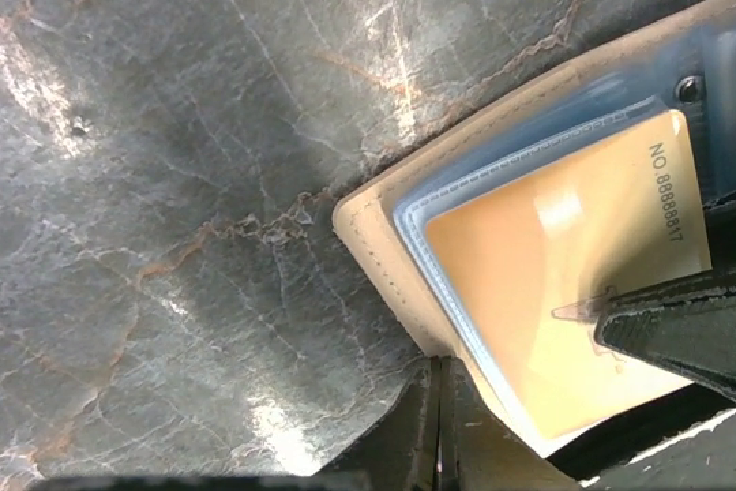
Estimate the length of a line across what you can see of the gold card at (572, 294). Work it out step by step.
True size ≈ 5.4 cm
Opposite edges: (481, 337), (705, 233)
Size in the image = sqrt((705 - 481)^2 + (337 - 233)^2) = 247 px
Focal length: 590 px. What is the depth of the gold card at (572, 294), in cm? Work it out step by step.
Depth = focal length * true size / size in the image = 590 * 5.4 / 247 = 12.9 cm
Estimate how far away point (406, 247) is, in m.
0.124
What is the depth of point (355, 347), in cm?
14.1
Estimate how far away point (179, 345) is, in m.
0.125
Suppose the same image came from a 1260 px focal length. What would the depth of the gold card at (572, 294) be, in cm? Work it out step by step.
Depth = focal length * true size / size in the image = 1260 * 5.4 / 247 = 27.5 cm
